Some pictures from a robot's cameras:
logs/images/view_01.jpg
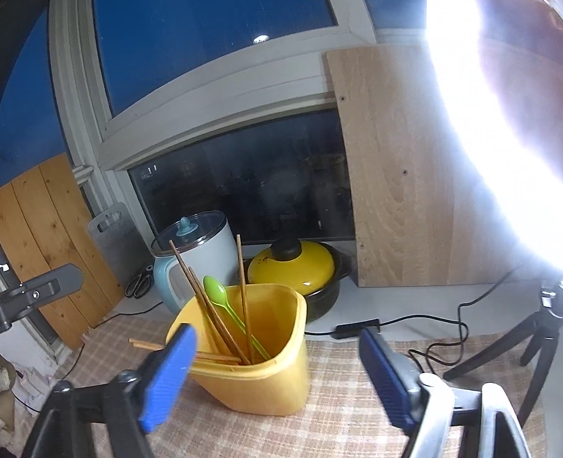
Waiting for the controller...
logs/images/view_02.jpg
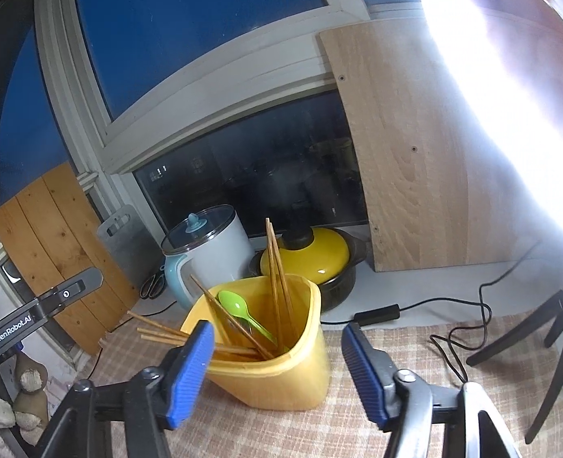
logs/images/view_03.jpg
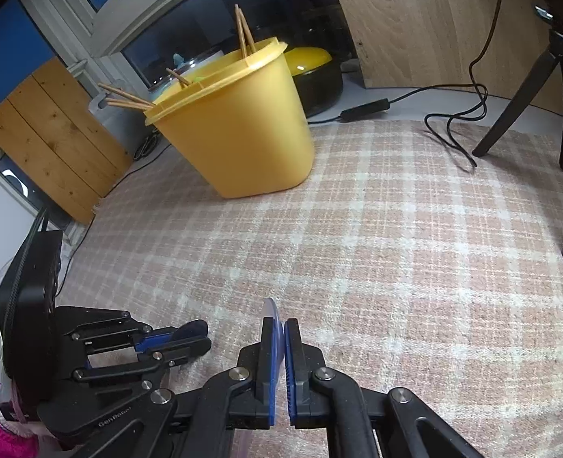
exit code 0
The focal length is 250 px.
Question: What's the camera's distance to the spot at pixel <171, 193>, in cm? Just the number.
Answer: 36.9

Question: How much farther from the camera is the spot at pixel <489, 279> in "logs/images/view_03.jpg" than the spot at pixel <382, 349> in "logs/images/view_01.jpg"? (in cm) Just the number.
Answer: 4.5

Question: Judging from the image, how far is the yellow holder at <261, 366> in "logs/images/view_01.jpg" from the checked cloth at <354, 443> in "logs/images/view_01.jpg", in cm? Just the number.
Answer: 16.4

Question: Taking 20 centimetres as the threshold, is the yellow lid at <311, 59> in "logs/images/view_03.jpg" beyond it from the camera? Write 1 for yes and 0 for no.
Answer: 1

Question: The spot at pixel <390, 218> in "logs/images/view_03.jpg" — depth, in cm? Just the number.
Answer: 19.9

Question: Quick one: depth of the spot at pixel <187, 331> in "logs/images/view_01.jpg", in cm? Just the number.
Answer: 10.0

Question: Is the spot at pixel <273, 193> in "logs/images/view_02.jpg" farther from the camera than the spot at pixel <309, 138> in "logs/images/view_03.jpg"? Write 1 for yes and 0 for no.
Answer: 1

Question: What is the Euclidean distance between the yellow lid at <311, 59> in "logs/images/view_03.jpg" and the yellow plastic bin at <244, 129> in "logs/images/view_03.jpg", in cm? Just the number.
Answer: 20.4

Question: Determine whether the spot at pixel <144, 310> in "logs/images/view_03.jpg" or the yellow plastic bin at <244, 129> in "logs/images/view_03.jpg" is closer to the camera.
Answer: yellow plastic bin at <244, 129> in "logs/images/view_03.jpg"

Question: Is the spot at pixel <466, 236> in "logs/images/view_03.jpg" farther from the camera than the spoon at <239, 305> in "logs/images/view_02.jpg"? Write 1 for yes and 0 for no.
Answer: 0

